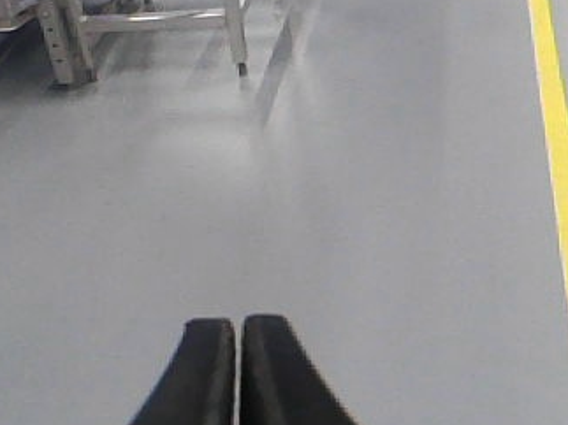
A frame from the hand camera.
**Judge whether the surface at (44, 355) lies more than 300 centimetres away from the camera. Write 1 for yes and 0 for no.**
0

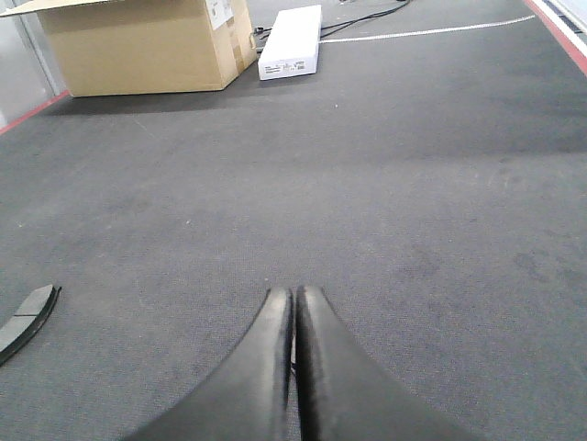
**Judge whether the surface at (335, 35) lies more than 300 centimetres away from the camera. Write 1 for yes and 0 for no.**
0

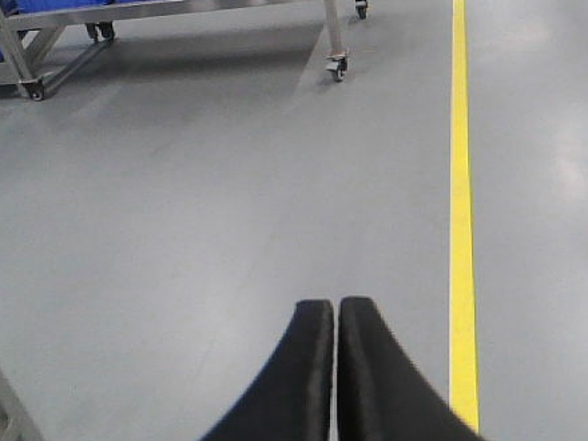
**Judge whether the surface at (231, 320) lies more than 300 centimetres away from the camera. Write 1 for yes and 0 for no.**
0

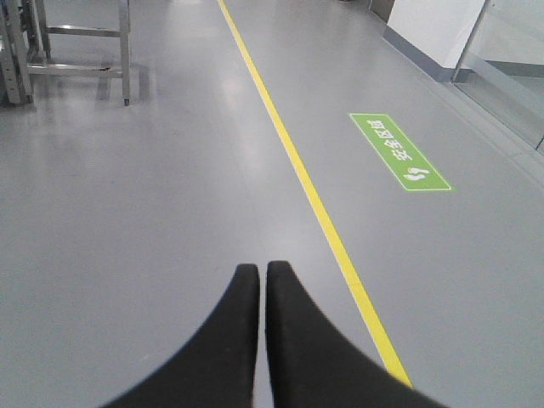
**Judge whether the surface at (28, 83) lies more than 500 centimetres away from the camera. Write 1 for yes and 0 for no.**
0

